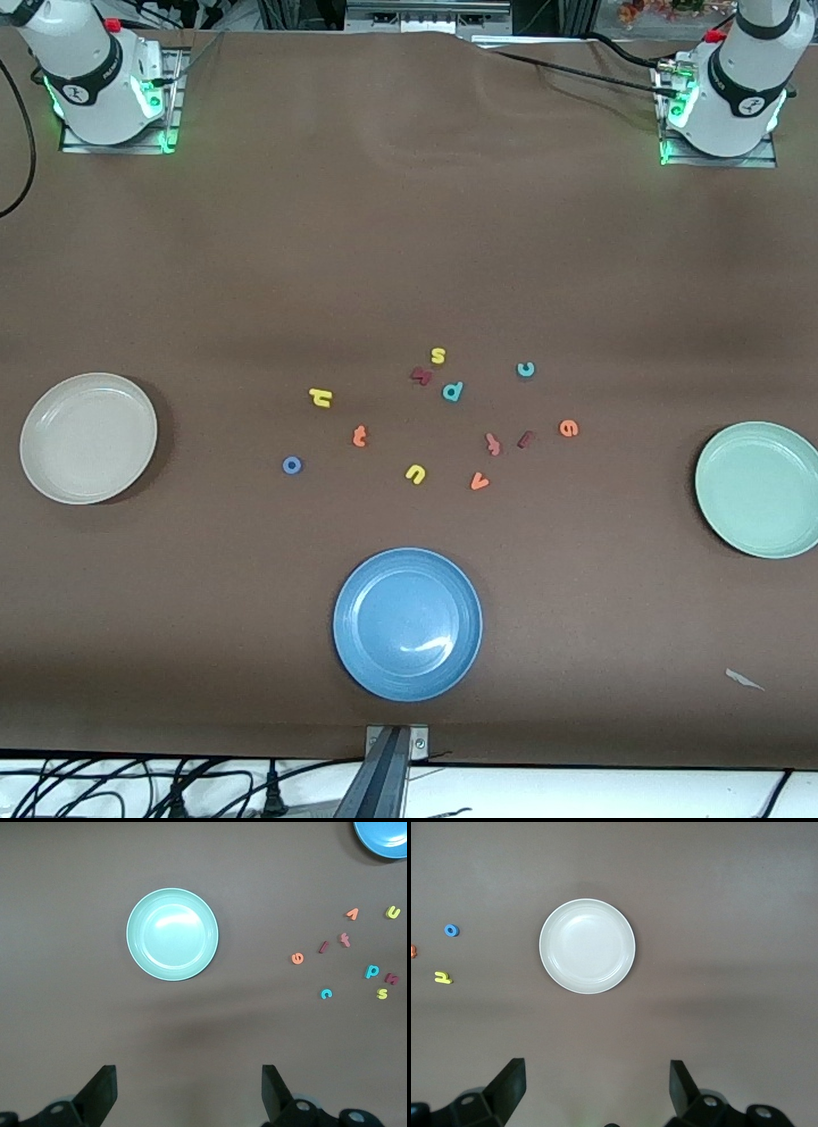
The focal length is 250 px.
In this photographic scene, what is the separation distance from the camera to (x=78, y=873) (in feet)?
1.75

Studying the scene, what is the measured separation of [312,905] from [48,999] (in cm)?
64.4

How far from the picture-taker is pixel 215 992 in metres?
0.57

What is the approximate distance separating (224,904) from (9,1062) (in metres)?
0.64

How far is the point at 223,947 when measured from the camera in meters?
0.56

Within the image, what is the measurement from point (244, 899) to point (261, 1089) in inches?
18.14

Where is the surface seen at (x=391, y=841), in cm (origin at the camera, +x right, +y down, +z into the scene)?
(39.3, -28.8, 51.9)

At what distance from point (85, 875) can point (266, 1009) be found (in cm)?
50.5

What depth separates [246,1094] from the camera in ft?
2.01

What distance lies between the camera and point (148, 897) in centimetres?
52.3

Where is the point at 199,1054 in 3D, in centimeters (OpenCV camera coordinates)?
(-1.5, 18.8, 59.6)

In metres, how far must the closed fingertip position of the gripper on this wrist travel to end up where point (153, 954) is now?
0.42

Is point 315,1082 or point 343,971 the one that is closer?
point 343,971

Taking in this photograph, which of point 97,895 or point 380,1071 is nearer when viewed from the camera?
point 97,895

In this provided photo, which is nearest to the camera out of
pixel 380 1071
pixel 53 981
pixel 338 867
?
pixel 338 867

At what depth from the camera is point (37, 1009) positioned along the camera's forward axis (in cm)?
57.7

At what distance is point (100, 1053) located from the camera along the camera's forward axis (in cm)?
59.5

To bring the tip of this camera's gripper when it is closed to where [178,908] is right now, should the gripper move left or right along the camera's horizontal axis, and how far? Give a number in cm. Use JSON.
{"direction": "left", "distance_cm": 4.8}

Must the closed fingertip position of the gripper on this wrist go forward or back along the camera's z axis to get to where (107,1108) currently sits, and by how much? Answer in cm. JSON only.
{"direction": "back", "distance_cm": 2.6}

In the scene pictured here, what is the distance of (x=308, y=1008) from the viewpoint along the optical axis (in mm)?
580

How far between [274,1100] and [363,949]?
22.11 inches

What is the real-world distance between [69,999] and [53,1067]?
0.596 ft

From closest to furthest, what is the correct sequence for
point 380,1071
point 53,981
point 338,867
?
point 338,867 < point 53,981 < point 380,1071

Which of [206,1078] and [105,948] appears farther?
[206,1078]

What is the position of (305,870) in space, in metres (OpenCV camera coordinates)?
(0.219, -0.232, 0.534)

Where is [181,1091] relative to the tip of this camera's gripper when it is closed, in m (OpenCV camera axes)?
(-0.049, 0.223, 0.446)

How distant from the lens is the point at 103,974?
1.857 feet
